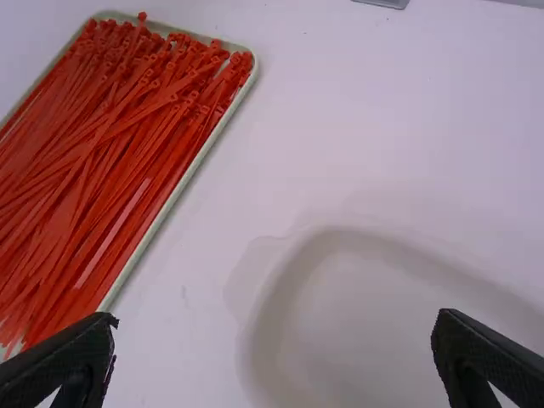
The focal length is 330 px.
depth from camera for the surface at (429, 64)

roughly 12.2 inches

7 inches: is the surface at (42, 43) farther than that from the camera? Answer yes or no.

yes

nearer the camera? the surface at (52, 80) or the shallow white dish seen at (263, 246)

the shallow white dish seen at (263, 246)

